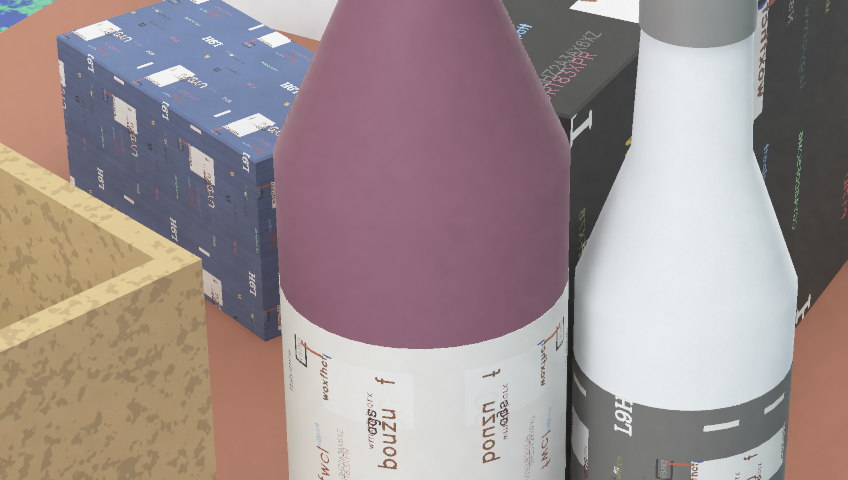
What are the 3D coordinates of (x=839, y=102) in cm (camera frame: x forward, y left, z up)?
(89.0, -14.8, 4.9)

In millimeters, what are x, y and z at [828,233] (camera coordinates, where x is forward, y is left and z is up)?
(916, -148, 2)

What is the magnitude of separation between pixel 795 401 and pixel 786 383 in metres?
0.194

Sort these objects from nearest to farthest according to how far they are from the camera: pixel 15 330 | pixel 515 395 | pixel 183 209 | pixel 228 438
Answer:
1. pixel 15 330
2. pixel 515 395
3. pixel 228 438
4. pixel 183 209

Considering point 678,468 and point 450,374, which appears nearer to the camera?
point 450,374

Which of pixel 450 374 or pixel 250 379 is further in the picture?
pixel 250 379

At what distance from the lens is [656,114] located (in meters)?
0.637

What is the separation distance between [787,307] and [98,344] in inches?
7.20

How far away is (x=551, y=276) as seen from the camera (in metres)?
0.634

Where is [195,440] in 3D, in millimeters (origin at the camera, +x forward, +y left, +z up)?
(647, 59, -52)

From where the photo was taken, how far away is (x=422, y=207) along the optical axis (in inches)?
23.81

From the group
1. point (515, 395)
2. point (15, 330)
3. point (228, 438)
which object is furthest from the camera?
point (228, 438)

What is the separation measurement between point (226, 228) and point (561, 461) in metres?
0.258

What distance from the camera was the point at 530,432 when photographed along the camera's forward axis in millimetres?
650

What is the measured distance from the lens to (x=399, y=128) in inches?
23.74

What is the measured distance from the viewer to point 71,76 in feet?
3.140

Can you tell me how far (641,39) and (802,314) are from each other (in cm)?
29.7

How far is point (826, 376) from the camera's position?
2.889ft

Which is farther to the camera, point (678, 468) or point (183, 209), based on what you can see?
point (183, 209)

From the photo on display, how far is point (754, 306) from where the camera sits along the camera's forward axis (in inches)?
25.66

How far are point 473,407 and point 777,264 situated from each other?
91mm

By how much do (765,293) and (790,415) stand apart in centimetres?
21.5

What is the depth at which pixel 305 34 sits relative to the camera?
1.123 metres
